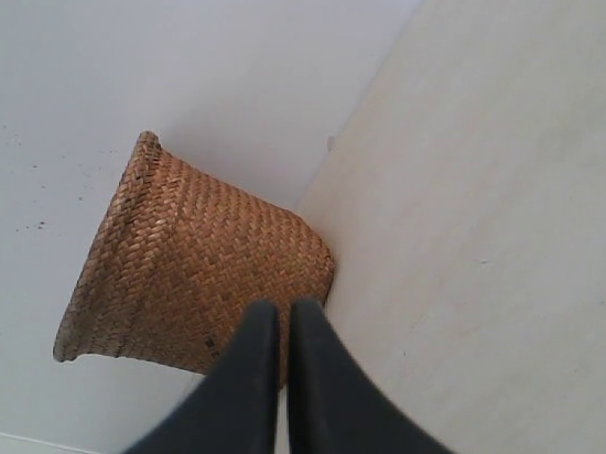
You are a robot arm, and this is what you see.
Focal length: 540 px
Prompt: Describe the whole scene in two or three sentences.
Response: A brown woven basket sits on the left, against a plain, pale background. A smooth, light-coloured surface fills the right side of the view. Dark, blurry gripper fingers reach up from the bottom edge.

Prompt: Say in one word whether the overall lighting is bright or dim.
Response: Bright

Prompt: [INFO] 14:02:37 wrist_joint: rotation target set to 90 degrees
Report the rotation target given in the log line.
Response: The rotation target was set to 90 degrees.

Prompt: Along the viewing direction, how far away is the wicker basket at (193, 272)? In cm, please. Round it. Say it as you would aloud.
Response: fifty-two centimetres

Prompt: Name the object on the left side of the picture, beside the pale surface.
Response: a brown woven basket

